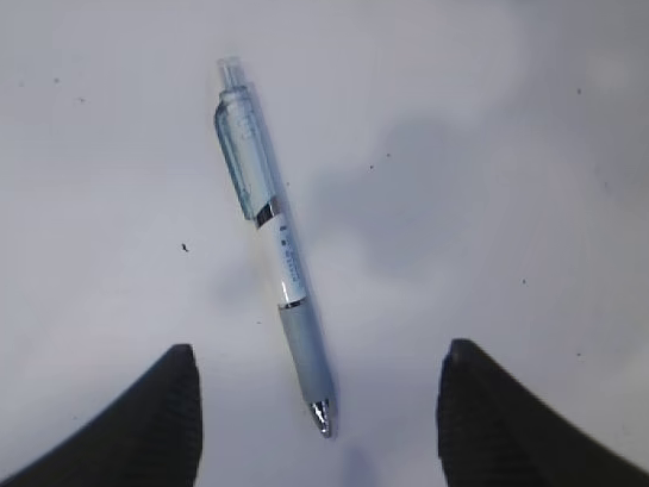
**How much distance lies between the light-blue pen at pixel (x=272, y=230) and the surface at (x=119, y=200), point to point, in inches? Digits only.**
2.4

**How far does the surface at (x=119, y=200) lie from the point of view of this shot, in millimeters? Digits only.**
229

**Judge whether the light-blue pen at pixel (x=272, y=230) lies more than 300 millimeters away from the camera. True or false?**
false

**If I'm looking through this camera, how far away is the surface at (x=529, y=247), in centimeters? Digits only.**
23.5

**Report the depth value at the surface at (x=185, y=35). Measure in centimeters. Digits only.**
22.5

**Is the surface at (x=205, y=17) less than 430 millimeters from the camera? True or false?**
true

